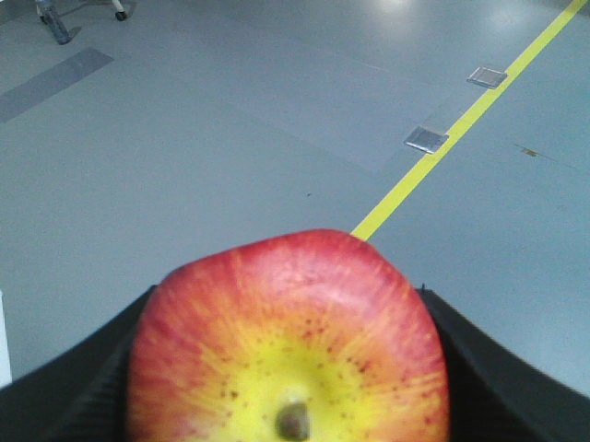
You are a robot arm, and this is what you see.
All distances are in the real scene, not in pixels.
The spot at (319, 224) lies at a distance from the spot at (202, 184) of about 0.47 meters.
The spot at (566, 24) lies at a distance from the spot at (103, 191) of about 2.10 meters.
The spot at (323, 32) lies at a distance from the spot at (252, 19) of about 0.44 meters.
